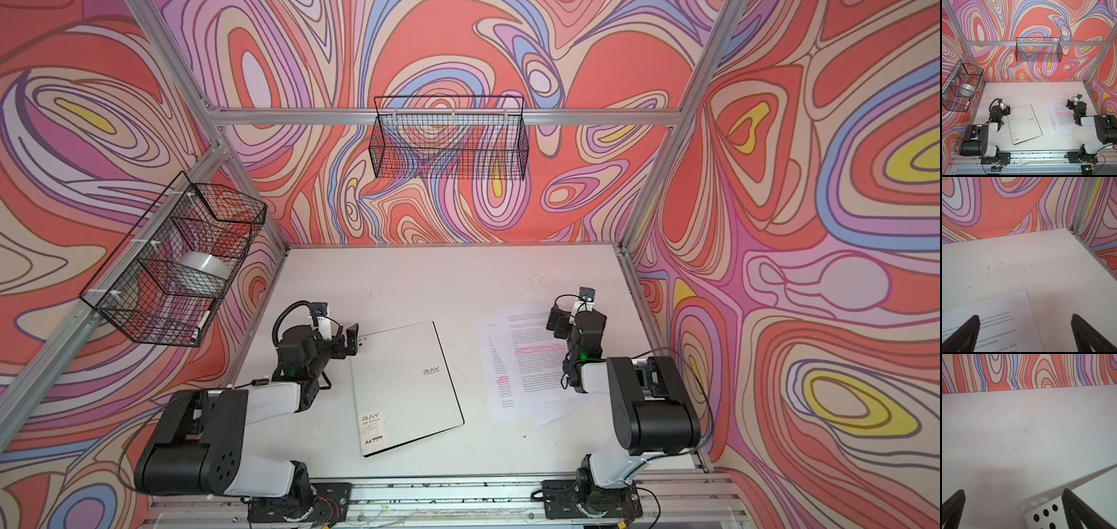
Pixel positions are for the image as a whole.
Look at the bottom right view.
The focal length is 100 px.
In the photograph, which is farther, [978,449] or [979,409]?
[979,409]

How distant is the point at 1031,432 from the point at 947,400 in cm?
32.2

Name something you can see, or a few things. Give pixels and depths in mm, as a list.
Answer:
- bare matt white tabletop [1007, 437]: 233 mm

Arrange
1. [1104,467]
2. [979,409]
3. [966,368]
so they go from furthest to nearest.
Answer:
1. [966,368]
2. [979,409]
3. [1104,467]

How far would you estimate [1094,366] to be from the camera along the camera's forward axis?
0.429m

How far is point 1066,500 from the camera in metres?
0.096

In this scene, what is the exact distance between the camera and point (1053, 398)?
0.357 m

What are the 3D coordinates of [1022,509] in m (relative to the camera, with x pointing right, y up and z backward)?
(-0.013, -0.099, -0.152)

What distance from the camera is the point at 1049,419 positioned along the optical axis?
28.9cm

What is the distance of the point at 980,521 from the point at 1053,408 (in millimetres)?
311

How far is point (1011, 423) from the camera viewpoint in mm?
264

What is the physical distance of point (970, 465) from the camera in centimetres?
17.9

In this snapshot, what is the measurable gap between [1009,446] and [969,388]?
1.091 ft

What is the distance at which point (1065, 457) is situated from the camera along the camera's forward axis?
0.220 m

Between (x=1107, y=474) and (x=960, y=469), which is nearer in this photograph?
(x=960, y=469)

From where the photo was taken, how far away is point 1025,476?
0.601 ft

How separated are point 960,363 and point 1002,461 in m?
0.369

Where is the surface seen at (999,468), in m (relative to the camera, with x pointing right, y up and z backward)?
(-0.059, -0.049, -0.184)
